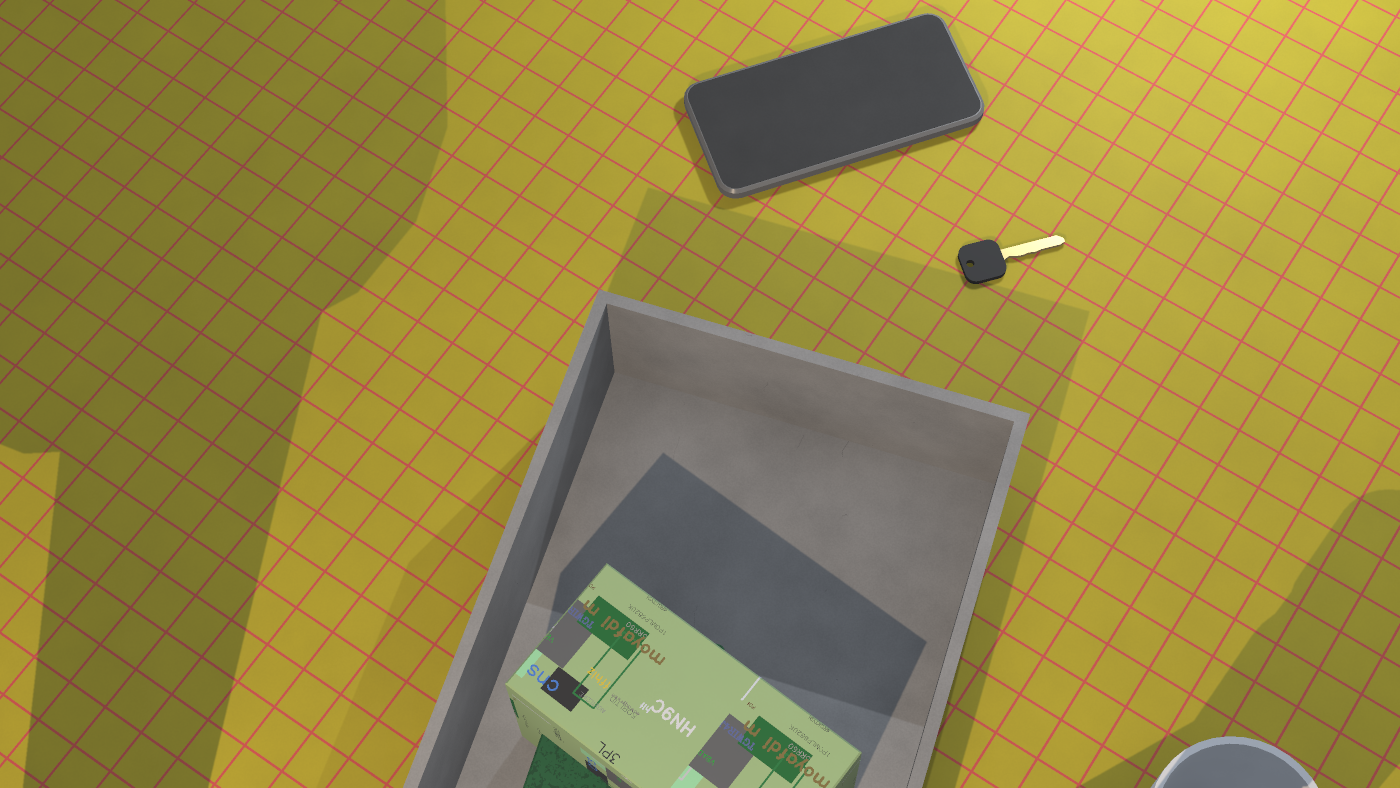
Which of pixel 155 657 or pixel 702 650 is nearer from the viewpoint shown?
pixel 702 650

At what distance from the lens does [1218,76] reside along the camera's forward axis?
3.527ft

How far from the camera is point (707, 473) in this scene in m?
0.983

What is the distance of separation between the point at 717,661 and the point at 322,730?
7.71 inches

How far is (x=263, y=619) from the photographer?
95.9cm

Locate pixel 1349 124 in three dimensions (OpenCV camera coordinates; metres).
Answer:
(0.330, -0.137, 1.062)

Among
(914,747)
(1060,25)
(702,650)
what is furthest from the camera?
(1060,25)

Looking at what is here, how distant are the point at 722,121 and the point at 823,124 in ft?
0.167

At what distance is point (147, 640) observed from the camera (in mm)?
955

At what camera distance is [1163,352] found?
1.010 metres

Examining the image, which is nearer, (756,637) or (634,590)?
(634,590)

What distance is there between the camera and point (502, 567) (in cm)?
88.8

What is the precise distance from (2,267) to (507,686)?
369 millimetres

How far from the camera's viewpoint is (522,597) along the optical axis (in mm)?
945

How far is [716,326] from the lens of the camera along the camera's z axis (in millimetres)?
935

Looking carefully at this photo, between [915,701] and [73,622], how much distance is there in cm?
38.6

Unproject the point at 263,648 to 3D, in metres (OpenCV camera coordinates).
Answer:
(-0.199, 0.116, 0.953)

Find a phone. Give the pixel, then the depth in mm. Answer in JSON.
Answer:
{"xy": [832, 105], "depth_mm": 1061}
